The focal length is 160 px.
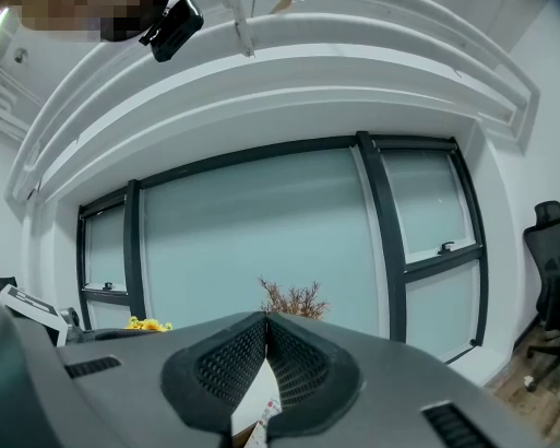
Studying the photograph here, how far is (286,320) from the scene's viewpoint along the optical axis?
0.09 m

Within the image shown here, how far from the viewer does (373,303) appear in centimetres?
84.8

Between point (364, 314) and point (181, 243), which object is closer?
point (364, 314)

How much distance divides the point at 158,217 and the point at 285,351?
1270 millimetres

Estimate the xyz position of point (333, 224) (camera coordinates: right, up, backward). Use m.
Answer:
(0.311, -0.002, -0.941)

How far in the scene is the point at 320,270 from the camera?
2.944 feet

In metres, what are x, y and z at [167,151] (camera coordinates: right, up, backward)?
(-0.669, 0.448, -0.826)

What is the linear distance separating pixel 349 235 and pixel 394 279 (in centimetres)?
35.4

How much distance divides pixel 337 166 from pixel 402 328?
1049mm

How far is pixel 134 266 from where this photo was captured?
2.921ft

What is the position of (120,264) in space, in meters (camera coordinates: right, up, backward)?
(-1.255, -0.313, -0.947)

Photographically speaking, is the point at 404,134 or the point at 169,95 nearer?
the point at 169,95

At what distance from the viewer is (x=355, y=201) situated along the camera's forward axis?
3.150ft

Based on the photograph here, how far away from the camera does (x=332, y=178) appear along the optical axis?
3.256 ft

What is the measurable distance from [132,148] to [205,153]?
46.8 cm

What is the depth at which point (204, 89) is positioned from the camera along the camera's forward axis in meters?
0.71

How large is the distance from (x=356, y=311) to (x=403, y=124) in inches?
47.61

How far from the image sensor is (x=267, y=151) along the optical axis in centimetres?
99.5

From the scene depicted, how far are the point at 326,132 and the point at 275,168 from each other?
39.3 cm

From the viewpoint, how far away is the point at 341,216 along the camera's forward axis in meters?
0.95

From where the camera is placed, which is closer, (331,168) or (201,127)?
(201,127)
